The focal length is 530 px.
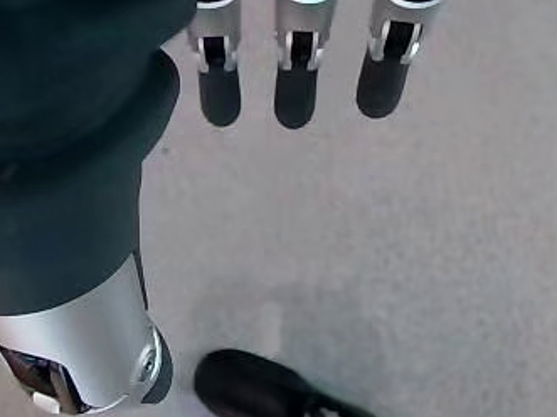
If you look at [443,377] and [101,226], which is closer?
[101,226]

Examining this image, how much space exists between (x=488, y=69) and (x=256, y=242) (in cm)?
32.6

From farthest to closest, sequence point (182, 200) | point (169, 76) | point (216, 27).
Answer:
1. point (182, 200)
2. point (216, 27)
3. point (169, 76)

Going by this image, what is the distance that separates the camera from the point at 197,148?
60.7 centimetres

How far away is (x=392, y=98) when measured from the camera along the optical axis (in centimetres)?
19.5

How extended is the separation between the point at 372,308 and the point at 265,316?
0.112m

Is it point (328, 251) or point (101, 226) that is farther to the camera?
point (328, 251)

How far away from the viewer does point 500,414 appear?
522 mm

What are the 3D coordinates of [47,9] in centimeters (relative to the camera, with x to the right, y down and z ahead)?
(-3.0, -2.6, 6.7)

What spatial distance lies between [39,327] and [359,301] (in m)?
0.459

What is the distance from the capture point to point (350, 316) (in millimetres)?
550

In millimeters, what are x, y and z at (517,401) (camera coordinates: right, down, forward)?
(230, 187, 525)

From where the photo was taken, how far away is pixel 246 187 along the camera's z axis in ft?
1.943

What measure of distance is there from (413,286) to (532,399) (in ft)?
0.494

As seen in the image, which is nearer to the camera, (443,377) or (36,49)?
(36,49)

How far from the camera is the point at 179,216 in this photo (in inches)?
23.04

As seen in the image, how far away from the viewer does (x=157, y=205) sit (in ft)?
1.932

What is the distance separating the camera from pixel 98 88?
79mm

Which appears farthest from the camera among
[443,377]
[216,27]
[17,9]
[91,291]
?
[443,377]

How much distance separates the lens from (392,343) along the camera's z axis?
542 millimetres

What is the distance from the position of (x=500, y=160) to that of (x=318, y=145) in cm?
19.4

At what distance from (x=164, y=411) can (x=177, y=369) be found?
0.044 meters

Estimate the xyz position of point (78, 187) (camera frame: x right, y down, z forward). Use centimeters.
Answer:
(-3.5, -0.4, 9.0)
